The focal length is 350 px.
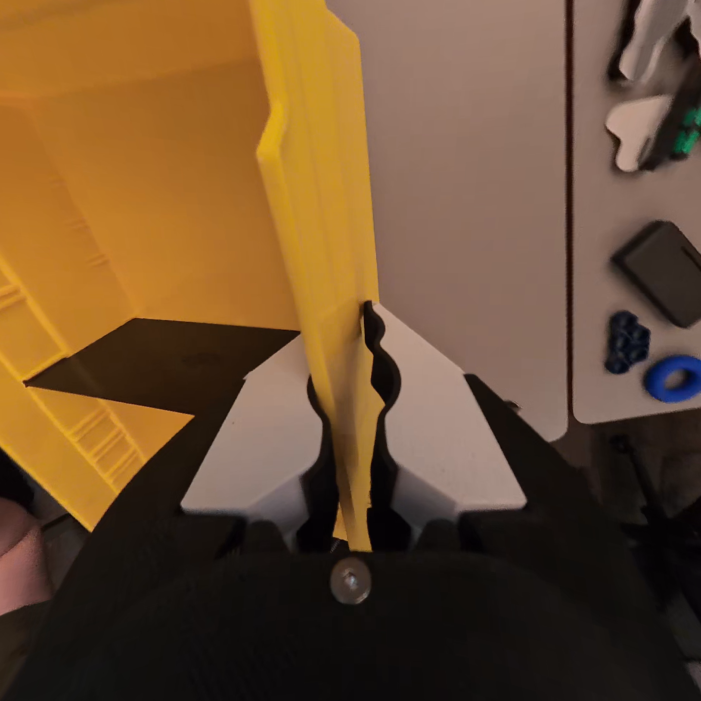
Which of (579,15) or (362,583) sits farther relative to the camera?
(579,15)

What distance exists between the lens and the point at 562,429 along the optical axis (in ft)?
1.533

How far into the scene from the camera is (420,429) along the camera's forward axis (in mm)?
80

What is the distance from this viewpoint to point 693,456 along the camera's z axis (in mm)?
1314

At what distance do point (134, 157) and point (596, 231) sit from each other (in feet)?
1.437

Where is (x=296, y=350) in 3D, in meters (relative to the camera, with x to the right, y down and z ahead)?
(-0.017, 0.000, 0.108)

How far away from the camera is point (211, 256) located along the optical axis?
0.192 meters

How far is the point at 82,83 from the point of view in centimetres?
15.7

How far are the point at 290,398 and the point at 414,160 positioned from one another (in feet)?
1.084

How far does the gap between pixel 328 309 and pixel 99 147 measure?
171 mm

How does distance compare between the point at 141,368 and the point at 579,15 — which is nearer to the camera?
the point at 141,368

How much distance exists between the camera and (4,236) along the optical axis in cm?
17.6

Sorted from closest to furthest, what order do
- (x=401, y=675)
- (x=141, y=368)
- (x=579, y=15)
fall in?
(x=401, y=675) → (x=141, y=368) → (x=579, y=15)

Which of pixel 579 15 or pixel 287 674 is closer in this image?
pixel 287 674

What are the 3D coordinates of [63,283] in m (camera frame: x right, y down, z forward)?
(-0.166, -0.039, 0.202)

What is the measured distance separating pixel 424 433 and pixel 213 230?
0.529 ft

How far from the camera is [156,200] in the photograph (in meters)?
0.185

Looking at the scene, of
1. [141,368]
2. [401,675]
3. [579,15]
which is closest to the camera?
[401,675]

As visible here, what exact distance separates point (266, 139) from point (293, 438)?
6.2 cm

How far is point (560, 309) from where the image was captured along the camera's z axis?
0.394m

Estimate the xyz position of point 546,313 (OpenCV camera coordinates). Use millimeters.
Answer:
(228, -44, 398)

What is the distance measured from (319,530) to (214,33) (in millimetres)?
175

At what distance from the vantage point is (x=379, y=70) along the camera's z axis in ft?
1.006
